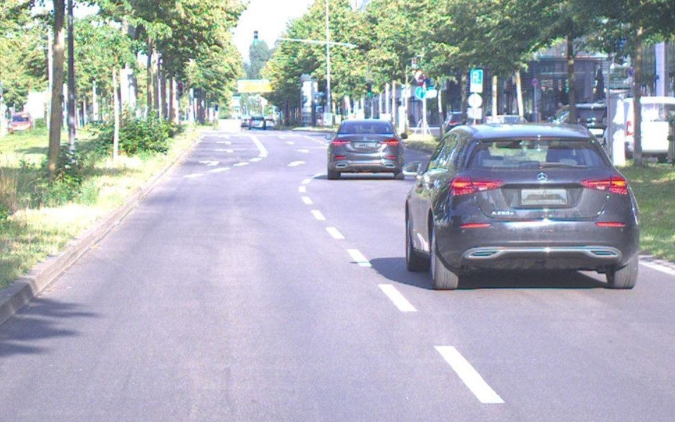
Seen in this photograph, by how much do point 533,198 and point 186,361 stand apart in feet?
17.2

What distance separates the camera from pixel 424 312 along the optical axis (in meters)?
19.3

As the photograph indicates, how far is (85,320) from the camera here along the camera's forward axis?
60.5ft

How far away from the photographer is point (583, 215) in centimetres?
1984

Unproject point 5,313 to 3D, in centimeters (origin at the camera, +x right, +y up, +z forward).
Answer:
(-239, -73, 1737)

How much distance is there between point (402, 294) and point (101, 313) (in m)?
3.03

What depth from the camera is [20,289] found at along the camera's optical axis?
62.9ft

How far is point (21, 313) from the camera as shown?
57.0ft

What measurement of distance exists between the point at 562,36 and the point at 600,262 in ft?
133

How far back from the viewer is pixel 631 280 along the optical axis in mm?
20477

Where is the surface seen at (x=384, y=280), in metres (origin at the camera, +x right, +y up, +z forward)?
(0.45, -0.66, 23.14)

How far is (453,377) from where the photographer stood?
1449 cm

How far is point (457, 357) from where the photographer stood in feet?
51.0

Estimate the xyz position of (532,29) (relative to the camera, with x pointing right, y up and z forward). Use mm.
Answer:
(4885, 4498, 60529)

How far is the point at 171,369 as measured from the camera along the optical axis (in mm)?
14824
